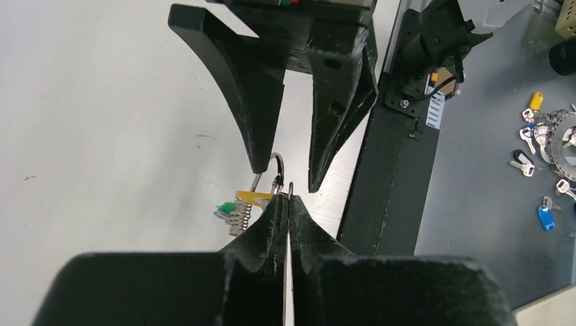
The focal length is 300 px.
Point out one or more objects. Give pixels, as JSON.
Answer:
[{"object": "green key", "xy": [223, 209]}]

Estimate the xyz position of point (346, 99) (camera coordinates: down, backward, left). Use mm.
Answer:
(-31, -139, -25)

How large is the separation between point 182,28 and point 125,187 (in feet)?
1.05

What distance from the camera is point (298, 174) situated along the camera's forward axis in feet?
1.45

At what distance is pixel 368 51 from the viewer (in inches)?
5.12

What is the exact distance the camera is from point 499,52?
57.9 cm

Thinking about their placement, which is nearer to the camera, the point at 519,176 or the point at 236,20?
the point at 236,20

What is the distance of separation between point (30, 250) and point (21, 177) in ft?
0.29

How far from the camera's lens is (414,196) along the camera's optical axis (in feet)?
1.60

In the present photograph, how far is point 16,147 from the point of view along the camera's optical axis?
1.187ft

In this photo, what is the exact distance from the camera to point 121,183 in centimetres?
38.5

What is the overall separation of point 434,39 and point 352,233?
1.033ft

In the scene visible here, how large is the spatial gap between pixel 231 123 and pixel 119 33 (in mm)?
200

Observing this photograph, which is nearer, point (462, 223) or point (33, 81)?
point (33, 81)

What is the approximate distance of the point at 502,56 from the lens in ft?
1.90

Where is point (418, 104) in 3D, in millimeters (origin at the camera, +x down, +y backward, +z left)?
(-106, -507, -217)

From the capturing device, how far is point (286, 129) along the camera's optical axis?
1.473ft

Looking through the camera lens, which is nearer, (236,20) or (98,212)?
(98,212)
